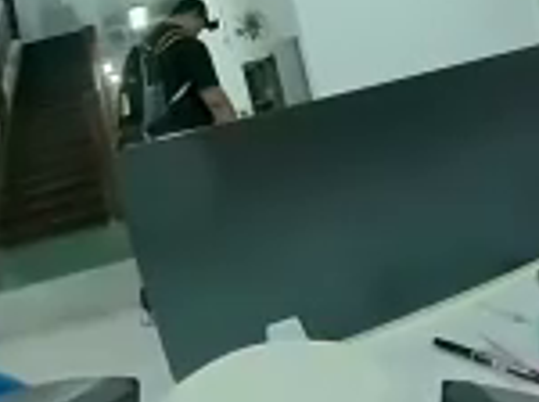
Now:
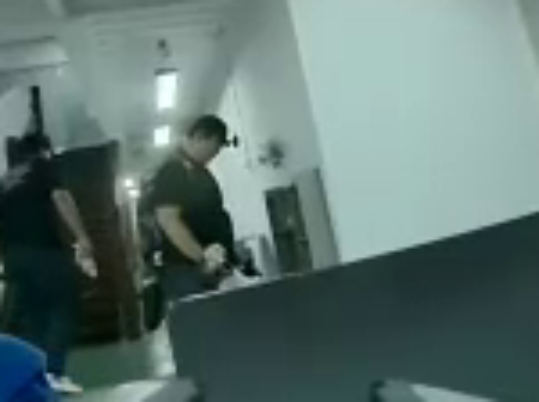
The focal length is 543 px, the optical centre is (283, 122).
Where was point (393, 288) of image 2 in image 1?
[366, 138]
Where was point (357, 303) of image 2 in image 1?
[328, 154]
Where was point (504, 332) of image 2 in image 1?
[488, 180]
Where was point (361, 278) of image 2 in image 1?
[326, 122]
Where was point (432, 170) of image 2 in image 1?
[413, 36]
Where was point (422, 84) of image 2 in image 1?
out of view
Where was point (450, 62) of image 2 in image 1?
out of view
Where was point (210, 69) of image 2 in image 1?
out of view
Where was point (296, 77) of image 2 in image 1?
out of view
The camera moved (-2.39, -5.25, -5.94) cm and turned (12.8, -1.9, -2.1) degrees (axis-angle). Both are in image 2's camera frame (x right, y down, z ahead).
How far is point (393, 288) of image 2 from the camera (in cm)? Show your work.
Same point in image 1: (366, 138)
Lens distortion: too large to triangulate
Depth ≈ 57.0 cm
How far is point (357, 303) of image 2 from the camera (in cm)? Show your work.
Same point in image 1: (328, 154)
Lens distortion: too large to triangulate
Depth ≈ 55.7 cm
